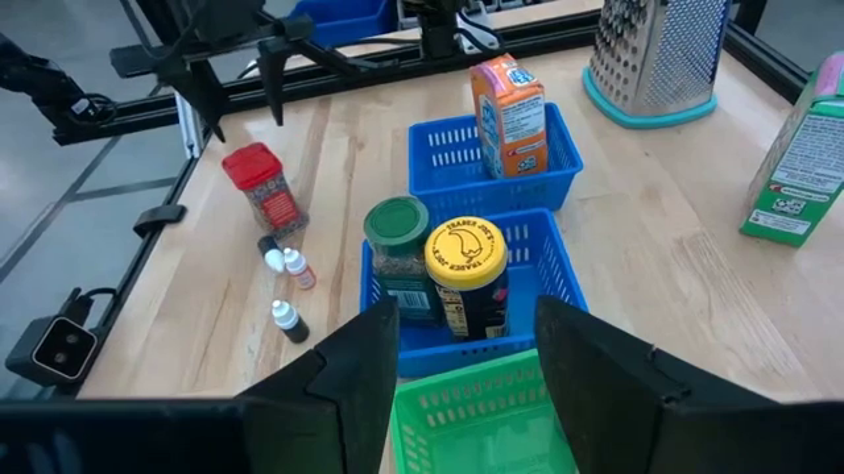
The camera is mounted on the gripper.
Need to know the nearer one: the yellow-lidded jar or the red lid located at column 251, row 165.
Options: the yellow-lidded jar | the red lid
the yellow-lidded jar
gripper aperture needed for the red lid located at column 251, row 165?
Options: 4.6 centimeters | 6.6 centimeters | 9.5 centimeters | 3.3 centimeters
4.6 centimeters
what is distance of the blue tray located at column 431, row 354 to the camera
Options: 27.2 centimeters | 14.9 centimeters | 8.2 centimeters
27.2 centimeters
open gripper how much for the green lid located at column 397, row 217?
Options: 6.8 centimeters | 4.3 centimeters
4.3 centimeters
